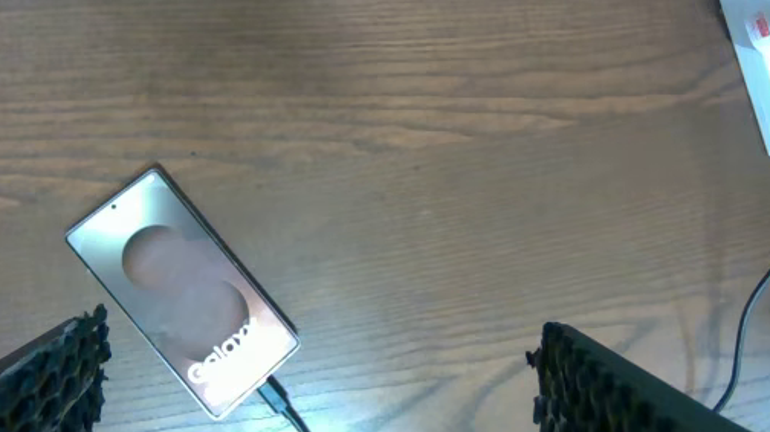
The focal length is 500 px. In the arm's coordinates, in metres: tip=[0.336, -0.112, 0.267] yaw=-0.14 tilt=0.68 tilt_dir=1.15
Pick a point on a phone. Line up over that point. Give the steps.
Phone: pixel (167, 267)
Spot straight below the gripper: (246, 293)
Gap right in the image ~ -0.054 m
Gap up in the image ~ 0.018 m
Image right, in the arm's axes = (cos(yaw), sin(yaw)) = (cos(-0.14), sin(-0.14)) = (0.990, -0.140)
Image up, in the arm's axes = (-sin(yaw), cos(yaw)) = (0.140, 0.990)
Move = gap right * image right + gap up * image up = -0.054 * (0.990, -0.140) + 0.018 * (0.140, 0.990) = (-0.051, 0.025) m
Goal = tip + move = (0.336, -0.112) + (-0.051, 0.025) = (0.285, -0.087) m
Length of the move = sqrt((-0.051)**2 + 0.025**2) = 0.057 m
Lined up to begin with (within 0.02 m)? 0.057 >= 0.02, so no
